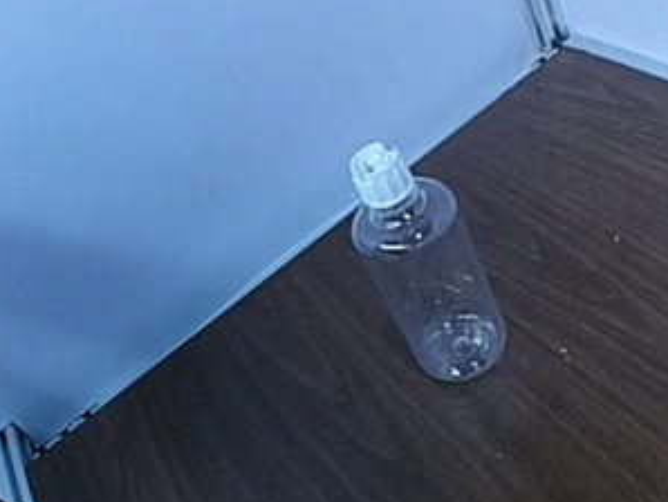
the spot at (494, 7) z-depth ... 31.3 in
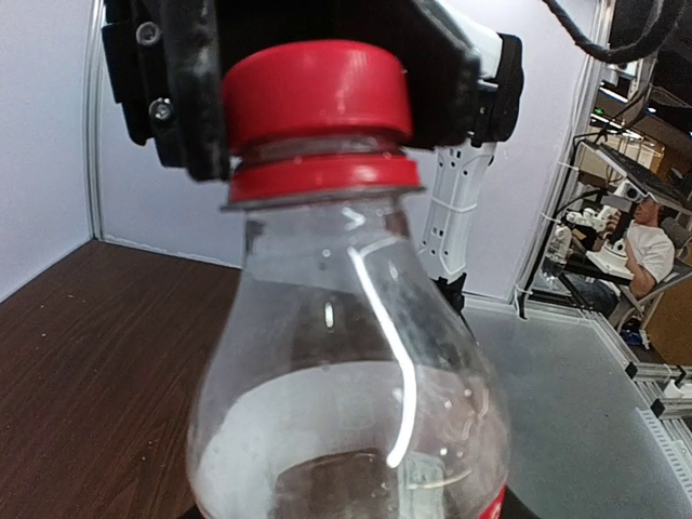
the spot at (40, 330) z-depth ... 16.5 in
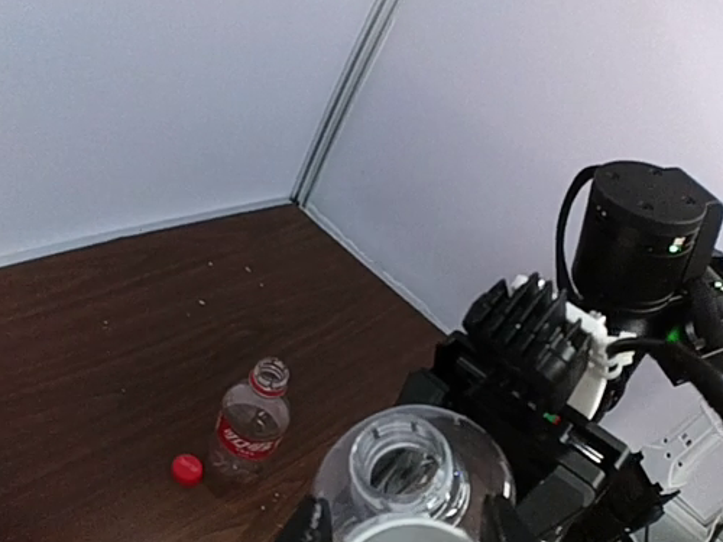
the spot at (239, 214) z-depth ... 32.4 in
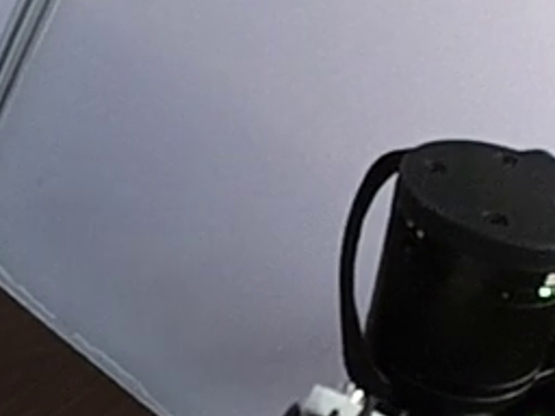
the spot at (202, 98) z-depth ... 30.2 in
